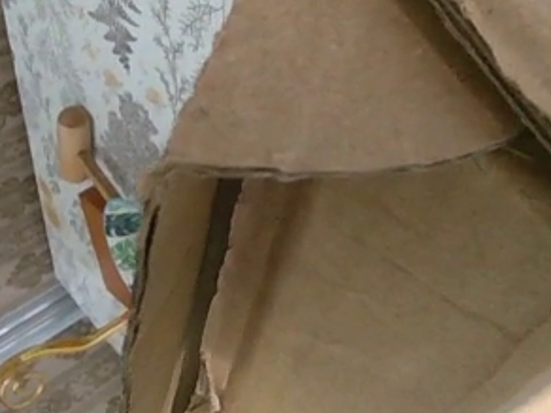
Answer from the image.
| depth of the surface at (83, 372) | 96.7 cm |
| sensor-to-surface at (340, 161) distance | 7.4 cm |
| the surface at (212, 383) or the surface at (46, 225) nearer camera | The surface at (212, 383) |
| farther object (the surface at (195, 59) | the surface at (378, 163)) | The surface at (195, 59) |
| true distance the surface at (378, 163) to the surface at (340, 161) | 0.4 cm |
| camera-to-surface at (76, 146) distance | 60.2 cm |
